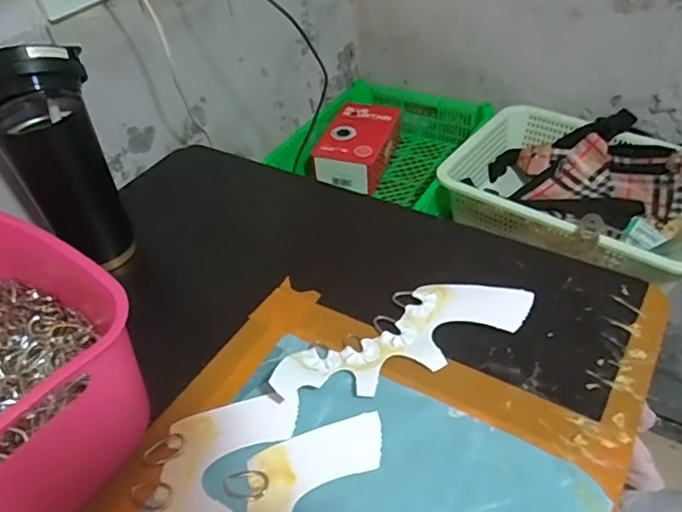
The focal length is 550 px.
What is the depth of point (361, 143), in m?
0.963
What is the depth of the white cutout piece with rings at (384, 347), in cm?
46.1
